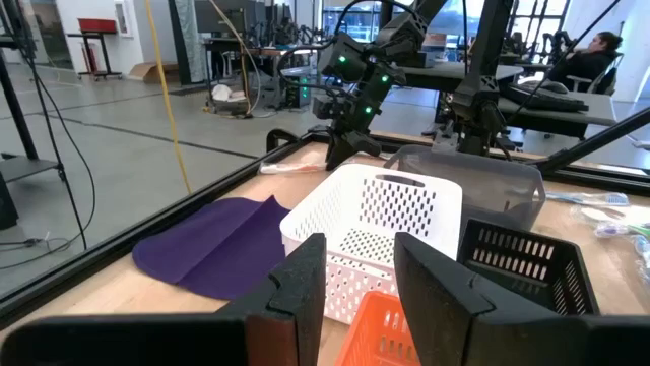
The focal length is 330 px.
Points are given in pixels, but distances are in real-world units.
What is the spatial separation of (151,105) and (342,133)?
513.3cm

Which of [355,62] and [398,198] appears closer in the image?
[398,198]

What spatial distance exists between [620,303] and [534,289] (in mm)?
83

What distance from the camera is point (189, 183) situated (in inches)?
99.34

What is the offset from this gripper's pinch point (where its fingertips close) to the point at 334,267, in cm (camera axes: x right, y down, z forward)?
(-0.5, 4.6, 15.3)

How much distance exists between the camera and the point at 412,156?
1.749ft

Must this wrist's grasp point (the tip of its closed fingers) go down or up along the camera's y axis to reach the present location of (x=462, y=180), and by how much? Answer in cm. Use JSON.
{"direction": "up", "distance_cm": 2.8}

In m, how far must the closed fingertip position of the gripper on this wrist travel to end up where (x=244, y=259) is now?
0.29

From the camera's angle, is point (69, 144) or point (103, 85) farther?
point (103, 85)

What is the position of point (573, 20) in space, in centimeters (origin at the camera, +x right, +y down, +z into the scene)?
(287.0, -193.0, 380.1)

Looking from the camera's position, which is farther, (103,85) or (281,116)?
(103,85)

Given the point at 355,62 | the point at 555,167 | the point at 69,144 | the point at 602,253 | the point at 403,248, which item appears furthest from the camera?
the point at 69,144

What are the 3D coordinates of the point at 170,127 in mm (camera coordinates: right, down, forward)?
(-1844, -685, 3830)

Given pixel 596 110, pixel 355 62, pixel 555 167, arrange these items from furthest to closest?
pixel 596 110 → pixel 555 167 → pixel 355 62

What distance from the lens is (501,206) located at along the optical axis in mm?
499

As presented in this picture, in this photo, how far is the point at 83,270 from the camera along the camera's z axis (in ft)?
1.09

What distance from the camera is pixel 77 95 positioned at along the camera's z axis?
5078mm

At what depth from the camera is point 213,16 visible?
166.00 inches

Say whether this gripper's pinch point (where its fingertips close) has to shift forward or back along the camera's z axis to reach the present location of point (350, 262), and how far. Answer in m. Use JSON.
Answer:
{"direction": "forward", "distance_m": 0.146}

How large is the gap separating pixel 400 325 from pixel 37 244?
7.317 feet

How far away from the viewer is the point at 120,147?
10.371 ft

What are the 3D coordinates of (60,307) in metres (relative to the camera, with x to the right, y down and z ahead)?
(-0.246, 0.112, 0.299)

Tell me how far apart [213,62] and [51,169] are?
9.704ft

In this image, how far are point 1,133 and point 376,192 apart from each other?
402.3 cm

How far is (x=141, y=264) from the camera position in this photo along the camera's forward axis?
1.151ft

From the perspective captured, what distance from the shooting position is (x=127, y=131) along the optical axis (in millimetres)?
3652

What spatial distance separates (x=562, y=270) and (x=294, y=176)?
16.49 inches
